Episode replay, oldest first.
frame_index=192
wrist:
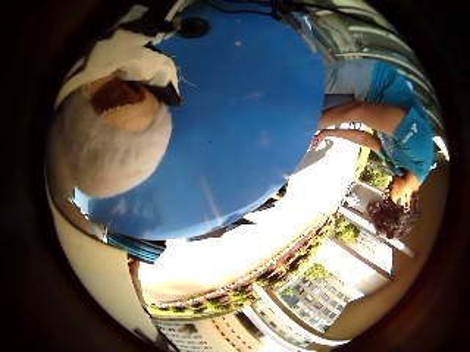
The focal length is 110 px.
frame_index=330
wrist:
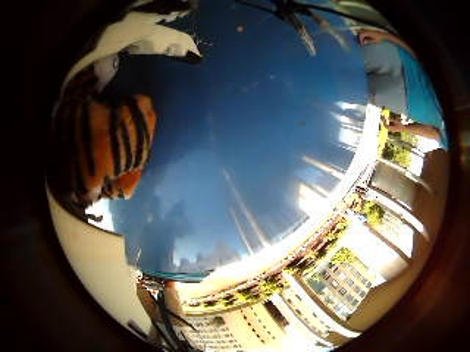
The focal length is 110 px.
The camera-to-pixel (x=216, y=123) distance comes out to 8.7 cm.
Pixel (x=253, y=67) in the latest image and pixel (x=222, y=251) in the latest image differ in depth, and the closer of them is pixel (x=253, y=67) in the latest image.
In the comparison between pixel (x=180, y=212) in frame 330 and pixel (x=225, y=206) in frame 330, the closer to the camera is pixel (x=180, y=212) in frame 330.
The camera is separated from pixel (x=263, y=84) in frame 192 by 23.0 cm.
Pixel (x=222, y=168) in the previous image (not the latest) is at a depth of 25.5 cm.
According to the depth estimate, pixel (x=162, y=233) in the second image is 9.8 cm from the camera.
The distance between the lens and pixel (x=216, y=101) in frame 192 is 19.8 cm.
